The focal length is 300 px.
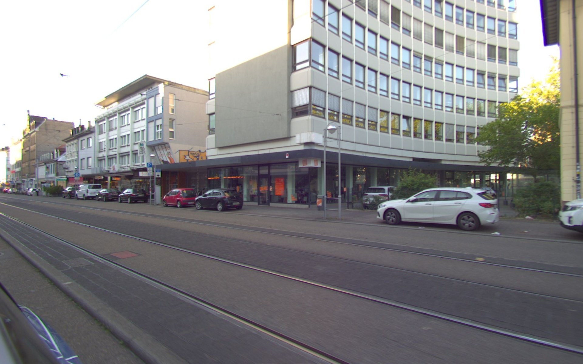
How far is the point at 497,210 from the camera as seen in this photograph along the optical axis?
10295mm

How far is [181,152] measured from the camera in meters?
35.0

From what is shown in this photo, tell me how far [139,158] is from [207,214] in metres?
22.3

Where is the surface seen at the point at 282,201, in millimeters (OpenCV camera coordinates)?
(-360, 1767, 26866)

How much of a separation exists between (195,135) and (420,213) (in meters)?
30.4

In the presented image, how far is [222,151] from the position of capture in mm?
26676

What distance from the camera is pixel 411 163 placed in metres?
26.5

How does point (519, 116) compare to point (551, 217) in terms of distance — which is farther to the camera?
point (519, 116)

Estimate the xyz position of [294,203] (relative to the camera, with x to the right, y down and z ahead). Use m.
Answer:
(0.53, 1.55, 21.67)

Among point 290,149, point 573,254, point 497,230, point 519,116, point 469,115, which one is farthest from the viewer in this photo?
point 469,115

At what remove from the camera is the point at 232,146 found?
25257mm

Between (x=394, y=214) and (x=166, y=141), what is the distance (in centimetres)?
2830

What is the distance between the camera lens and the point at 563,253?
274 inches

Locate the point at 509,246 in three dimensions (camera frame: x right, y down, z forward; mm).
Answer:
(5700, 1633, 7766)

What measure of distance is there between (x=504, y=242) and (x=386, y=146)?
1925 centimetres

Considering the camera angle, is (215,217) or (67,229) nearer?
(67,229)

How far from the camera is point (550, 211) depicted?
1287 cm

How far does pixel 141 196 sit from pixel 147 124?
1074 cm

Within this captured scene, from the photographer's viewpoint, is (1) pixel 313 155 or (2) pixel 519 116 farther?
(2) pixel 519 116

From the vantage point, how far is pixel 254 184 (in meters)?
24.2

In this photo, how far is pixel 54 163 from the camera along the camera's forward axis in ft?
215

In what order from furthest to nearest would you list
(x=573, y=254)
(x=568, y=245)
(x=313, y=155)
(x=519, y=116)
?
(x=519, y=116) → (x=313, y=155) → (x=568, y=245) → (x=573, y=254)

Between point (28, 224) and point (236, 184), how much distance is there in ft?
60.4
